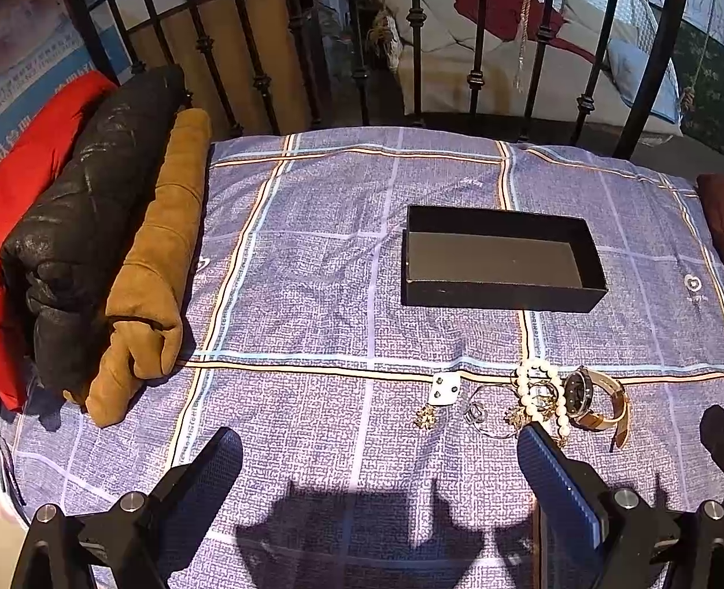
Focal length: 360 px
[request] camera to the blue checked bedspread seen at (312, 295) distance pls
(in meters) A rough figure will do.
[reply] Roughly 0.34 m from the viewpoint.
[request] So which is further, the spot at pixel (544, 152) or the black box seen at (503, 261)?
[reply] The spot at pixel (544, 152) is more distant.
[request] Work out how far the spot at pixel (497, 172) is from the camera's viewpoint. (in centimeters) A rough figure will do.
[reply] That's 41 cm.
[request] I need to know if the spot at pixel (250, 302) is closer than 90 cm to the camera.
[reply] yep
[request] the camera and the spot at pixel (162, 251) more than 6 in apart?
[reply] yep
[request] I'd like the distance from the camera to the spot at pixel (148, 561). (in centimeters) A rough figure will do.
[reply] Depth: 5 cm.
